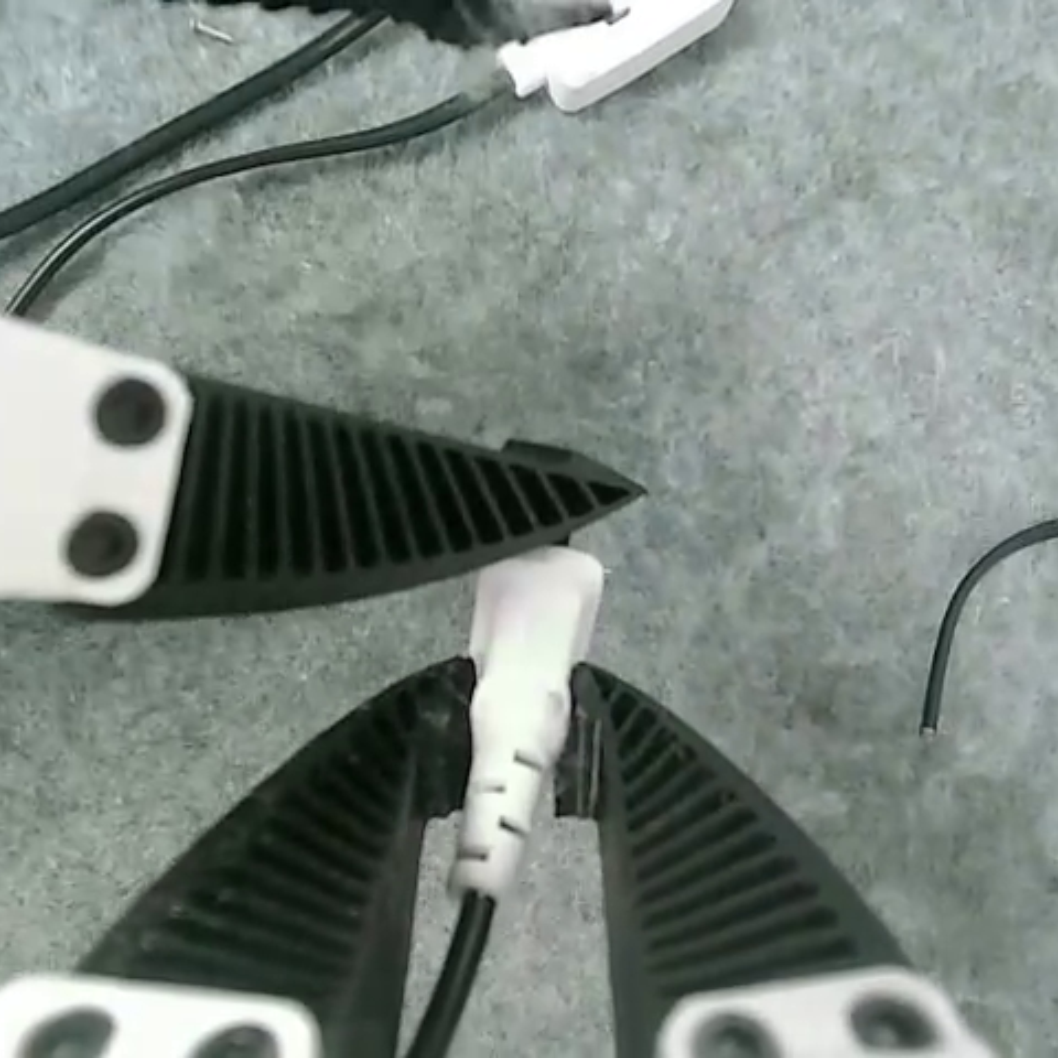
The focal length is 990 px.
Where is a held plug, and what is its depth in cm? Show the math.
Pixel: (530, 607)
Opposite edges: (470, 713), (568, 728)
Apparent span = √((568 − 470)² + (728 − 713)²) = 99 px
True span ≈ 1.2 cm
Distance from the camera = focal length × true span / apparent span = 990 × 1.2 / 99 = 12.0 cm
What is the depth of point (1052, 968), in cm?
25.6
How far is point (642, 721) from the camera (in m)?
0.118
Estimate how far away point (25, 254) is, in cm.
22.0
